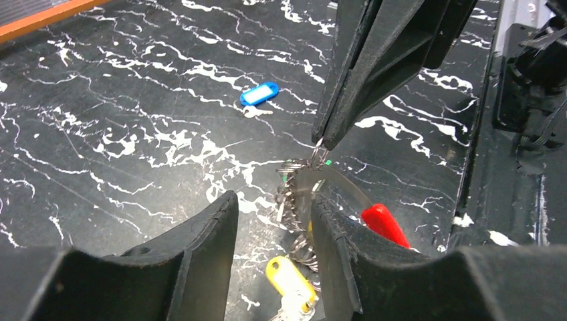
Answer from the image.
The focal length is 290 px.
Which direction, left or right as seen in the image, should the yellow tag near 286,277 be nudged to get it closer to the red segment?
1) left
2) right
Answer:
2
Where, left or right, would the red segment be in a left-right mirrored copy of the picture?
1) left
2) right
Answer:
1
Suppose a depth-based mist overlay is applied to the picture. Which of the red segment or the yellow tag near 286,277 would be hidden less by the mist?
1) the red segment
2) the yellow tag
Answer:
1
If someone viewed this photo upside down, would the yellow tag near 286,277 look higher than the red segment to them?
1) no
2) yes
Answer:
2
